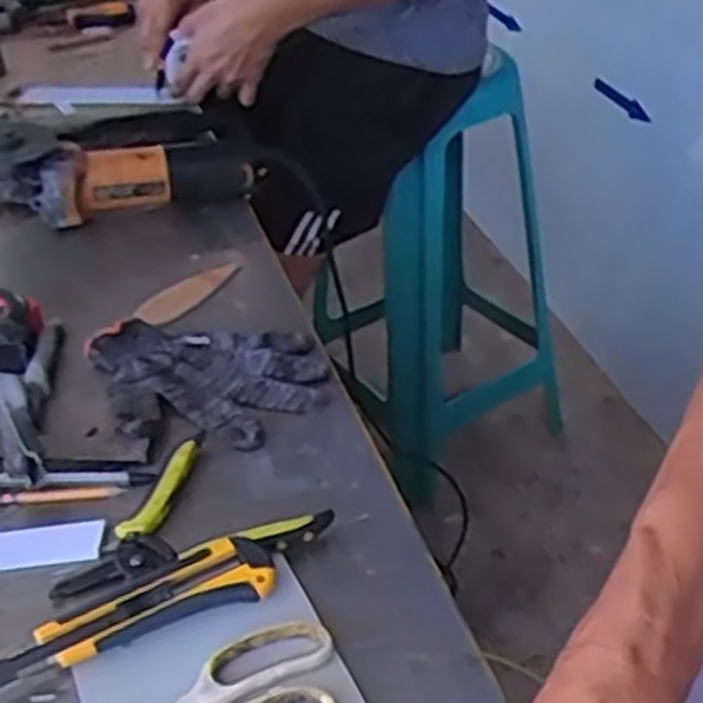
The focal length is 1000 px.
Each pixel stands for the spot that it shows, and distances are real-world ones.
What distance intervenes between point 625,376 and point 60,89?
4.086 ft

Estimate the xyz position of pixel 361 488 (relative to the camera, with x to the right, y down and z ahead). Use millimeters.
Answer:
(7, 93, 680)

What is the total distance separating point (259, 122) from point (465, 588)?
814mm

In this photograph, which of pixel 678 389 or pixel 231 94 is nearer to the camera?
pixel 231 94

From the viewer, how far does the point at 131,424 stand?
0.723 metres

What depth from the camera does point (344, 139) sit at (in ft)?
4.172

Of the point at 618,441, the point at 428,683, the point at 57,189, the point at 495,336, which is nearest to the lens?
the point at 428,683

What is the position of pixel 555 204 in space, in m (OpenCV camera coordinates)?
(0.380, -0.273, 1.868)

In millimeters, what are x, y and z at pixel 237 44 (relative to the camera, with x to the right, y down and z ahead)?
(-127, -344, 1140)

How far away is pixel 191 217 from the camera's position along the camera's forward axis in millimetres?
1022

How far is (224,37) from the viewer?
1148 mm

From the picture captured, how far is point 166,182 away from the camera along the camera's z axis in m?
1.017

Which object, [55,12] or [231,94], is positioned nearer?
[231,94]

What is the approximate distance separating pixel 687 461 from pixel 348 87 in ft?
3.180

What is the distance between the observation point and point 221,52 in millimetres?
1154

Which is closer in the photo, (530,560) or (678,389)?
(530,560)

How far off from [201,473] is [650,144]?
4.925 feet

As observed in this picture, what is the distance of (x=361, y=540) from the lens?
25.43 inches

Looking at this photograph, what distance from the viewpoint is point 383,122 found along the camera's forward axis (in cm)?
132.6

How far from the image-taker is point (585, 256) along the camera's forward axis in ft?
6.323

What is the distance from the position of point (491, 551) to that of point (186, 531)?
3.540 feet

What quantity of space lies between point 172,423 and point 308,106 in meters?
0.570

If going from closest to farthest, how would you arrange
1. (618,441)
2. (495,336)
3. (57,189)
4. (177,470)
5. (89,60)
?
(177,470)
(57,189)
(89,60)
(618,441)
(495,336)
